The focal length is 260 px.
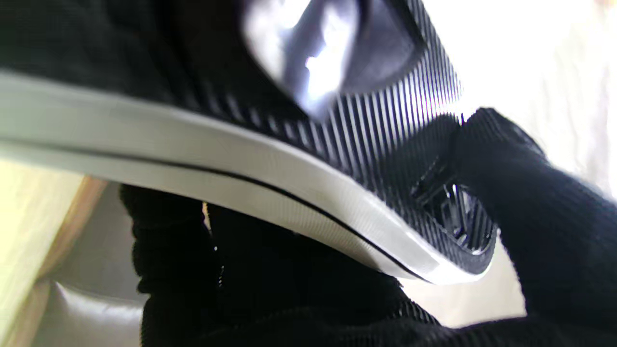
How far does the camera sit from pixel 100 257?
43.0 centimetres

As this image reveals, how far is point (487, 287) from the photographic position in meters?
0.535

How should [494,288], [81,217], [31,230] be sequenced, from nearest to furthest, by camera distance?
[31,230] < [81,217] < [494,288]

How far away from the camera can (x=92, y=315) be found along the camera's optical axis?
16.54 inches

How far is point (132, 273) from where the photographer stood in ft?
1.444

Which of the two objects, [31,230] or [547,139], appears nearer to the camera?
[31,230]

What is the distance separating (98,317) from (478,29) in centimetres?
92.8

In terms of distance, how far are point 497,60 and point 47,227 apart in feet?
2.937

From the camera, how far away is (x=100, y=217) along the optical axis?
432 mm

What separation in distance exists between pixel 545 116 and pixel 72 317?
1002 mm

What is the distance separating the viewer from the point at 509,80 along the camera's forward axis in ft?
1.941

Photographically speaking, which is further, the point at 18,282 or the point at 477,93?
the point at 477,93

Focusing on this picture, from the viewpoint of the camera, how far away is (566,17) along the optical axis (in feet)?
2.092

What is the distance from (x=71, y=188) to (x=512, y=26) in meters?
0.934

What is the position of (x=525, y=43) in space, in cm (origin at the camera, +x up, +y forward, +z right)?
(30.1, 61.1, 49.5)

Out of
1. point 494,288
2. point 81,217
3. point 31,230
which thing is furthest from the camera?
point 494,288

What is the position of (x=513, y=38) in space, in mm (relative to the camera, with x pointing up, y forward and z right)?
(309, 606, 461)

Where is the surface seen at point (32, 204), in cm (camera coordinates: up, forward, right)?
(-4.2, 33.3, -36.4)

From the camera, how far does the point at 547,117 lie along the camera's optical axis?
59.9 cm

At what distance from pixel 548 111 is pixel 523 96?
0.074m

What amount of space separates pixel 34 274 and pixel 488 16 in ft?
3.223

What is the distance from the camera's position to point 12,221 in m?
0.314
